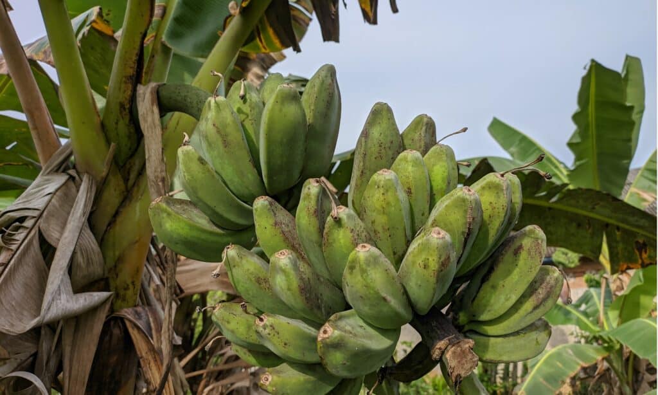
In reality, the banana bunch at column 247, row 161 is 22 centimetres wide.
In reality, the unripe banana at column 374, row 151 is 5 centimetres wide.
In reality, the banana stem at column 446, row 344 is 4 centimetres wide.
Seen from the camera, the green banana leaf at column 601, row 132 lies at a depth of 324 centimetres.
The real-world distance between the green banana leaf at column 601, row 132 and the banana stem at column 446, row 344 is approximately 260 centimetres.
